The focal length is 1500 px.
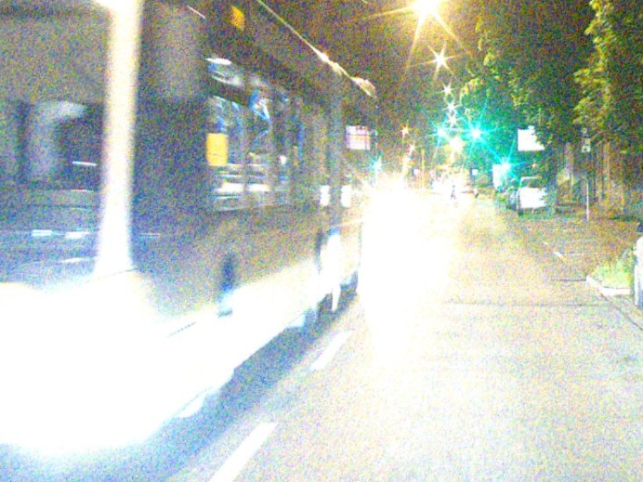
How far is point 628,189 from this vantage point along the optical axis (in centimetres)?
5715

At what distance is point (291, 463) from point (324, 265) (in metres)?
7.94

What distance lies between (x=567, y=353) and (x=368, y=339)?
2.22m

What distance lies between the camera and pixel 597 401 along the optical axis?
1090 centimetres

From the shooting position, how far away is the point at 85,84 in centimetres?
797

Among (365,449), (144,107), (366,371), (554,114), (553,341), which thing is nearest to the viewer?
(144,107)

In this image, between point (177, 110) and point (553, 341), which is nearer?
point (177, 110)

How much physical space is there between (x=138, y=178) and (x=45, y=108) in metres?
0.69

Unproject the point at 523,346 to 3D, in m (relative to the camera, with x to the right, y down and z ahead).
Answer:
(1.96, 0.99, 14.56)

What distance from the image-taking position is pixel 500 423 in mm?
9759

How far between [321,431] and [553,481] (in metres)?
2.13

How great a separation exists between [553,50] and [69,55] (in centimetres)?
4593

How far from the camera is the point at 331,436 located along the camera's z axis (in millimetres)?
9322

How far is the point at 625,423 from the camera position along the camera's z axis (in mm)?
9864

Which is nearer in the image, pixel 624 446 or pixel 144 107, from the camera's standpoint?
pixel 144 107

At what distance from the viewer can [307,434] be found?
945 cm

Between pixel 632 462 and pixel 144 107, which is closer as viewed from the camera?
pixel 144 107

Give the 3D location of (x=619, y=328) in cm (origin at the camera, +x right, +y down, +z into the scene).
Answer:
(323, 92, 1613)

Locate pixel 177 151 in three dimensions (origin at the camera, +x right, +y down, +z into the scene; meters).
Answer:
(-0.87, -0.52, 9.29)

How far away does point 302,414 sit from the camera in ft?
33.5

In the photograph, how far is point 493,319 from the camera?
686 inches

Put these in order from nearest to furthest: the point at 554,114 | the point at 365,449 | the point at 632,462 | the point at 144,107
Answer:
the point at 144,107
the point at 632,462
the point at 365,449
the point at 554,114

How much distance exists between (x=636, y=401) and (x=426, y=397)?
154cm
